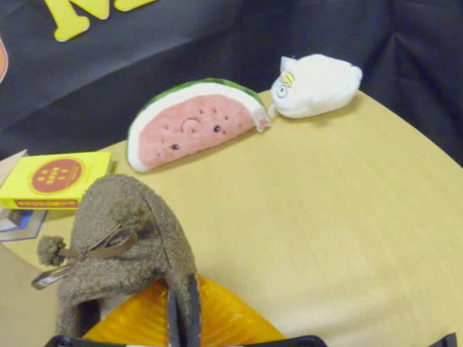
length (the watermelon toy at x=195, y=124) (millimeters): 283
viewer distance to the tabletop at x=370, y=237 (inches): 11.1
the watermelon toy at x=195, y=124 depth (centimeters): 52.2
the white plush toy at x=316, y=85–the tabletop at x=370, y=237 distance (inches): 13.4
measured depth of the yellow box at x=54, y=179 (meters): 0.543
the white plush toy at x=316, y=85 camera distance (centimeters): 47.4
